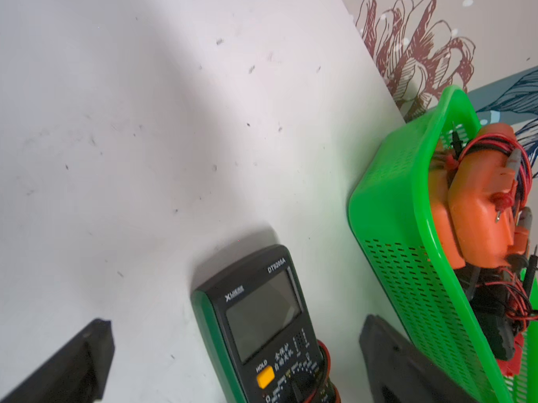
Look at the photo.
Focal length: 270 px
Q1. After a 0.09 meters push forward along its pointing axis, is the end effector still shy of the multimeter at pixel (266, 328)?
A1. No

Q2. How far to the side of the end effector does the multimeter at pixel (266, 328) lie, in m?
A2. Right by 0.020 meters

